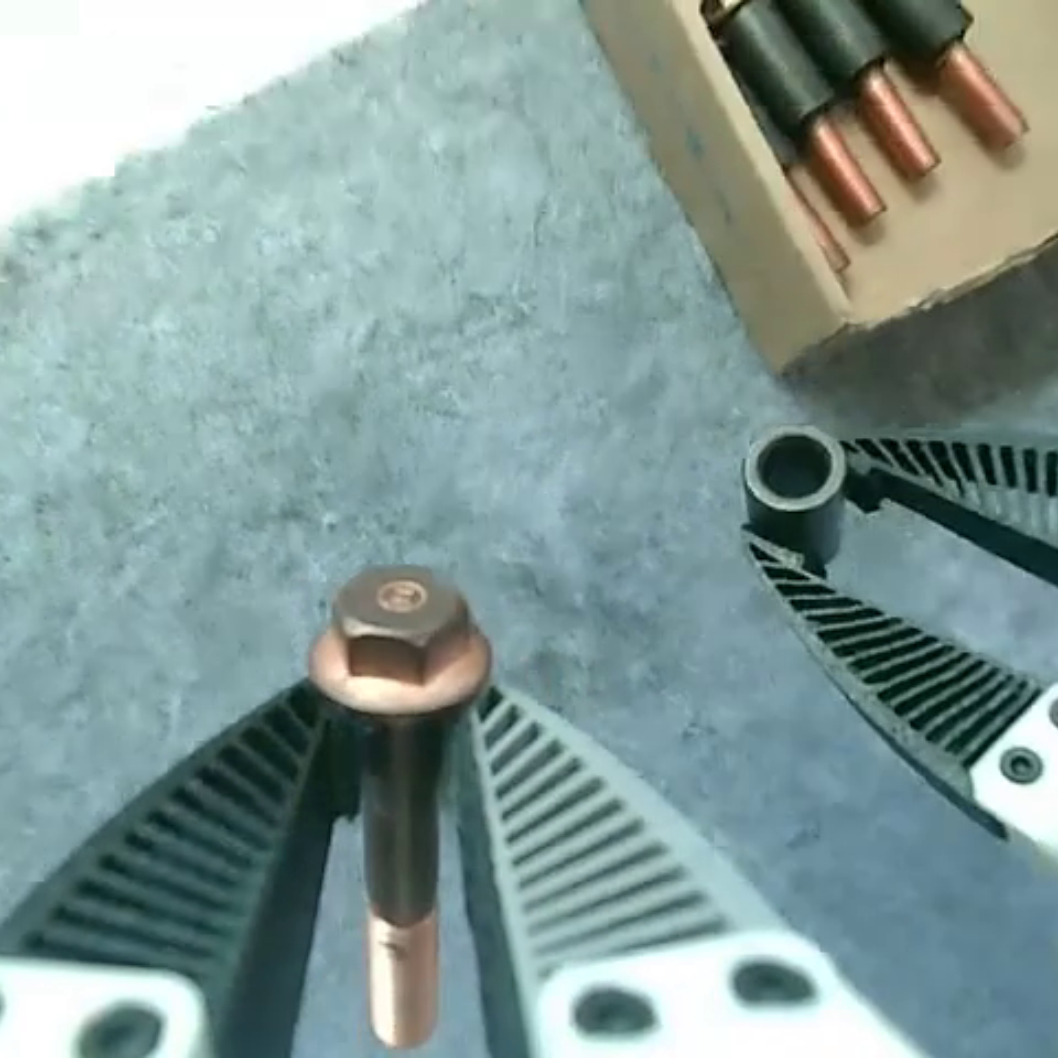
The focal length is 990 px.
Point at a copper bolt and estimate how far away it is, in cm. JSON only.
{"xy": [880, 104], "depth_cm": 26.6}
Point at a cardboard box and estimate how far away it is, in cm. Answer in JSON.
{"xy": [988, 210], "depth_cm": 27.4}
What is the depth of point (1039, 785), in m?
0.137
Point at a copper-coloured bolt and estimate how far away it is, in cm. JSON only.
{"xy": [400, 655], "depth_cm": 10.8}
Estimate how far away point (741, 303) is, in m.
0.268
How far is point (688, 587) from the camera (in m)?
0.268
